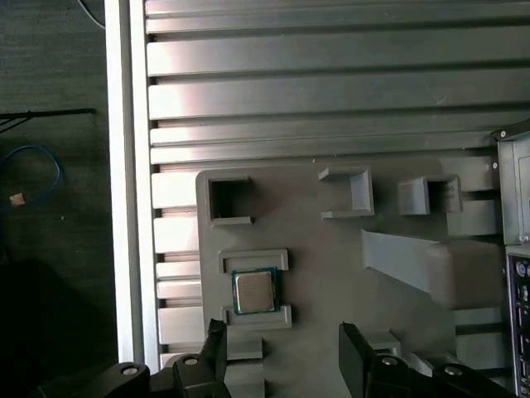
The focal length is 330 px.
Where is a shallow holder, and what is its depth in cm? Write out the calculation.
Position in the image: (426, 194)
Endpoints: (399, 196), (460, 192)
Size in the image = √((460 - 399)² + (196 - 192)²) = 61 px
Actual size ≈ 4.7 cm
Depth = focal length · actual size / size in the image = 330 · 4.7 / 61 = 25.4 cm
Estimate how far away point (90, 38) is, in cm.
116.4
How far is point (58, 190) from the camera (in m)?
1.147
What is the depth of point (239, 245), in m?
0.284
